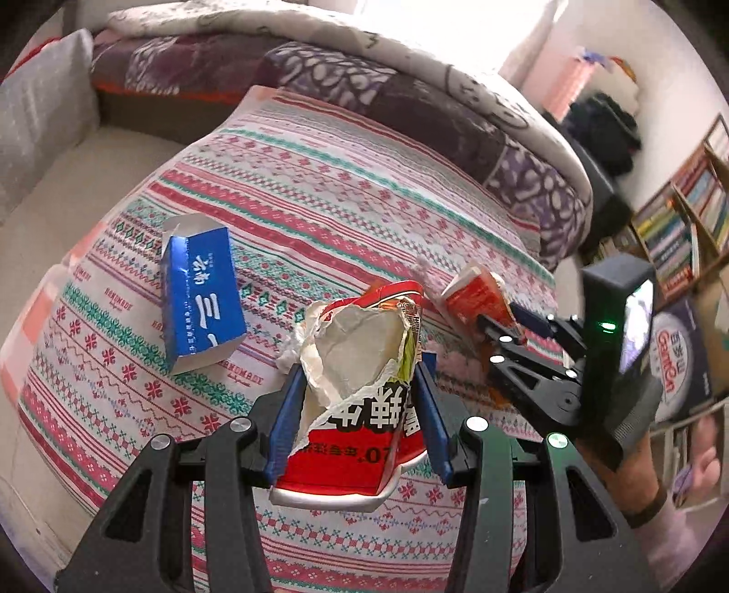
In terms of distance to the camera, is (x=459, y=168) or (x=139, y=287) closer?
(x=139, y=287)

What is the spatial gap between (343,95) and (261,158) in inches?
10.24

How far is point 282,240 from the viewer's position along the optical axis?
0.278 metres

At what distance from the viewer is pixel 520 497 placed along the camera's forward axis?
0.217 m

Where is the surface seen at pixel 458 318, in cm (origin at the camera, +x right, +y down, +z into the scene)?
(9.7, 1.5, 26.5)

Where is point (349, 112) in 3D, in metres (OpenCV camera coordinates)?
(-0.018, -0.362, 0.448)

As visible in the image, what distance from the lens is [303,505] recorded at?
0.086 meters

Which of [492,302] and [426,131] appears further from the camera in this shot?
[426,131]

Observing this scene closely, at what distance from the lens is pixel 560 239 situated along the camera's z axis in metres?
0.475

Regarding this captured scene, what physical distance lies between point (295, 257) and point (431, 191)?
0.237 meters

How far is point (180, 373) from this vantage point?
0.187 metres

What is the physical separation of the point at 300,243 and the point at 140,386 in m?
0.208

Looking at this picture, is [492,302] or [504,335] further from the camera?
[492,302]

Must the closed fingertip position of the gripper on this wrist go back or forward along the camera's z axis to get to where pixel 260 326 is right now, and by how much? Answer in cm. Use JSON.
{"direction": "forward", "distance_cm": 10.2}

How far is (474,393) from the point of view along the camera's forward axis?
0.264 m

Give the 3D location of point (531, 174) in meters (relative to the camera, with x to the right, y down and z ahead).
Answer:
(0.349, -0.259, 0.450)

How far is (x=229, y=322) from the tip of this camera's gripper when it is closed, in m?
0.113

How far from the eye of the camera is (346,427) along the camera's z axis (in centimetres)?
9.5

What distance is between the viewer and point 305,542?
15.8 cm

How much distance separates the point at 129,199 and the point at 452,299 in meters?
0.390

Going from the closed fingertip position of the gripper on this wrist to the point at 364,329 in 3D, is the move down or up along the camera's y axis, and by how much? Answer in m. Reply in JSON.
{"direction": "up", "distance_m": 0.025}

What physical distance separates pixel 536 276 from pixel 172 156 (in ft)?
3.249

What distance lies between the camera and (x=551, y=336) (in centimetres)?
20.8

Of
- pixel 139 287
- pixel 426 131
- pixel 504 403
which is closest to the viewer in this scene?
pixel 139 287

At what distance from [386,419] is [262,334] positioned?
0.163 metres

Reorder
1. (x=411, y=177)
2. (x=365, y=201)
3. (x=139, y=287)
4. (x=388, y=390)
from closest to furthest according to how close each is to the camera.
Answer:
(x=388, y=390), (x=139, y=287), (x=365, y=201), (x=411, y=177)

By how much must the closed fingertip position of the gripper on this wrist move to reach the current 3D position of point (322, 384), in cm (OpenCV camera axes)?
(-1.4, -0.4, -2.6)
